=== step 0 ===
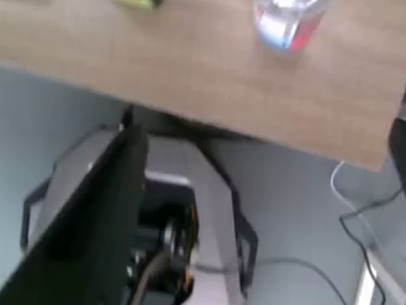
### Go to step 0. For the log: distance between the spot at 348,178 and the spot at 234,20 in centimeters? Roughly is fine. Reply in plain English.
The distance of the spot at 348,178 from the spot at 234,20 is about 84cm.

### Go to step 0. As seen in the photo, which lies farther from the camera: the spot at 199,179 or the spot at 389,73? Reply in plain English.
Of the spot at 199,179 and the spot at 389,73, the camera is farther from the spot at 199,179.

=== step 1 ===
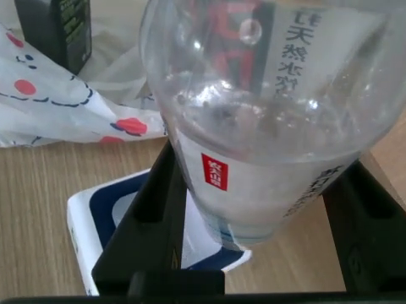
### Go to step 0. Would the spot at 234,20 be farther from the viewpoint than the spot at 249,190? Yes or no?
No.

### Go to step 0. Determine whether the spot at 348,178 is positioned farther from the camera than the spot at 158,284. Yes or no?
Yes.

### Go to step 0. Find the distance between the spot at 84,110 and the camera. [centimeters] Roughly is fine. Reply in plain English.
Along the camera's viewing axis, the spot at 84,110 is 121cm out.

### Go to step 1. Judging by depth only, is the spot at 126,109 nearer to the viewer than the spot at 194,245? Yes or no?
No.

